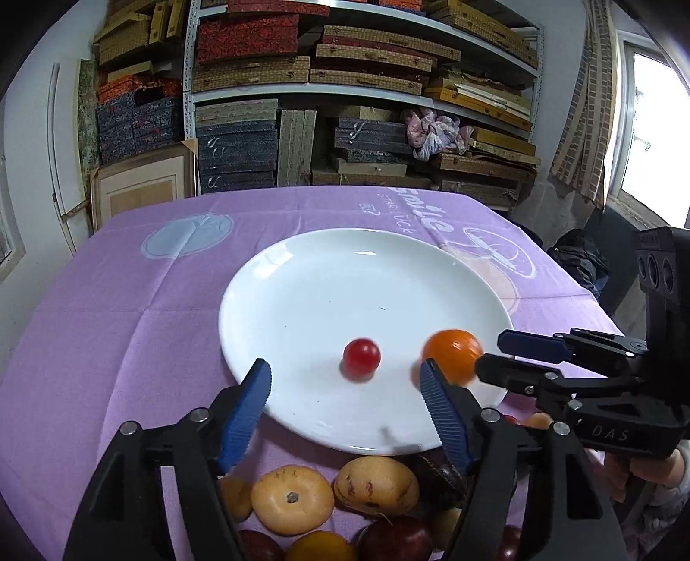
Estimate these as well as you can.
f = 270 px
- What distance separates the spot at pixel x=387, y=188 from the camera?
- around 0.601 meters
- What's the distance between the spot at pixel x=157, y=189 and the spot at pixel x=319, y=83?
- around 0.880 meters
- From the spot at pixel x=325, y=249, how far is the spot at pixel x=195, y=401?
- around 0.214 meters
